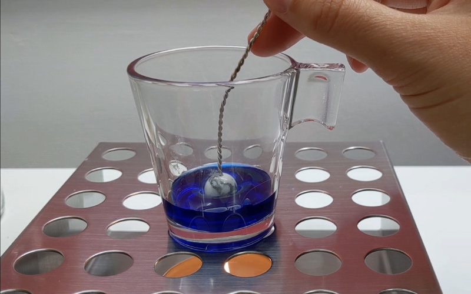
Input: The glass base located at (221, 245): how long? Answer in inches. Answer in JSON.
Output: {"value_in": 1.5}
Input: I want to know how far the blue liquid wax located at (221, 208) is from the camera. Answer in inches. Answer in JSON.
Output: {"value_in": 11.4}
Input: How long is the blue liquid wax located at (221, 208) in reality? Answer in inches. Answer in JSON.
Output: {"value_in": 1.7}
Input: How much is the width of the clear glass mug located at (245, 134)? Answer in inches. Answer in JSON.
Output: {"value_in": 2.4}
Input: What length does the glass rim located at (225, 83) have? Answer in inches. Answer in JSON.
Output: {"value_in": 2.5}
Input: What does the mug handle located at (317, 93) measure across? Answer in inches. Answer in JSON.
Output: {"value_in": 0.7}
